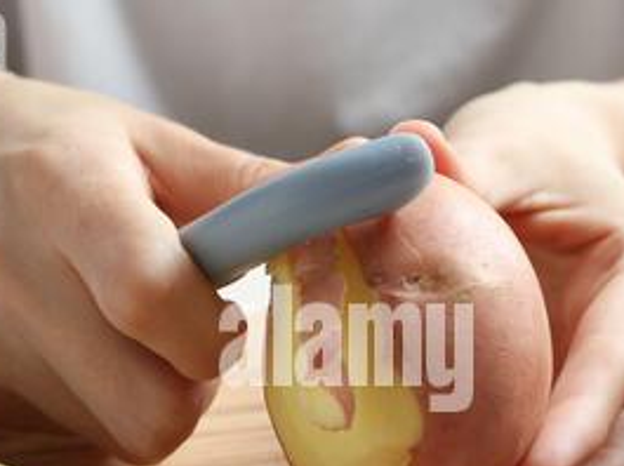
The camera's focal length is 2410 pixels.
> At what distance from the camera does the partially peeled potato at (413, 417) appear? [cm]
About 55.1 cm
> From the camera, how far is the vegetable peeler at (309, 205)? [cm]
About 54.4 cm
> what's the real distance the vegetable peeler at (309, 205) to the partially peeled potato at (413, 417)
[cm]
About 5.4 cm
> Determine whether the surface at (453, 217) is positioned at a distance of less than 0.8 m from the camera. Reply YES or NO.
YES
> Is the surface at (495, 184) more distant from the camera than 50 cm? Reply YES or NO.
YES
